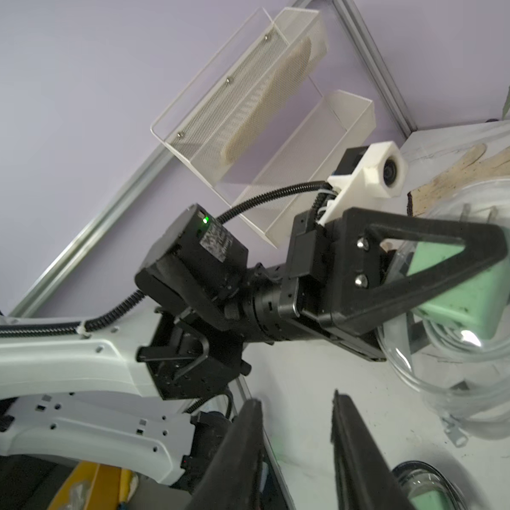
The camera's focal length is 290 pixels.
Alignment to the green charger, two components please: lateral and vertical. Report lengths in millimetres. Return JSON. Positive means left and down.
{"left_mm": -74, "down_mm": -11}
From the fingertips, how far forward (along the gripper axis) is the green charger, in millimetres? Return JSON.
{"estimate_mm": 39}
